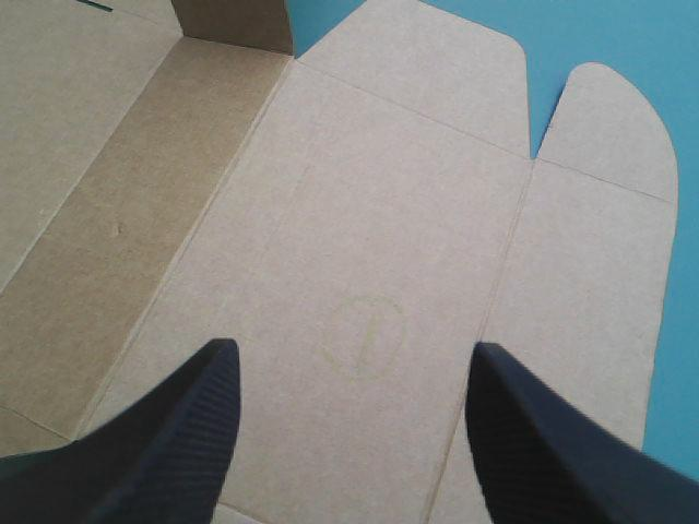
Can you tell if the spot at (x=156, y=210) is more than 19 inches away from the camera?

no

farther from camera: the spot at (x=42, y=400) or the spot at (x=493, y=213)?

In this photo, of the spot at (x=42, y=400) and the spot at (x=493, y=213), the more distant one is the spot at (x=493, y=213).

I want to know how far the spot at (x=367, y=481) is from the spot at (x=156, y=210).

The direct distance between the spot at (x=367, y=481) and the spot at (x=156, y=210) works out to 8.3 inches.

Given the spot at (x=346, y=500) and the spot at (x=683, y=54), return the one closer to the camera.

Of the two, the spot at (x=346, y=500) and the spot at (x=683, y=54), the one nearest the camera is the spot at (x=346, y=500).

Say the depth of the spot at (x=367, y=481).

From the lens, the spot at (x=367, y=481) is about 11.5 inches away.

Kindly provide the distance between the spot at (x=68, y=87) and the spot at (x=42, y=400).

distance from the spot at (x=68, y=87) to the spot at (x=42, y=400) is roughly 8.8 inches

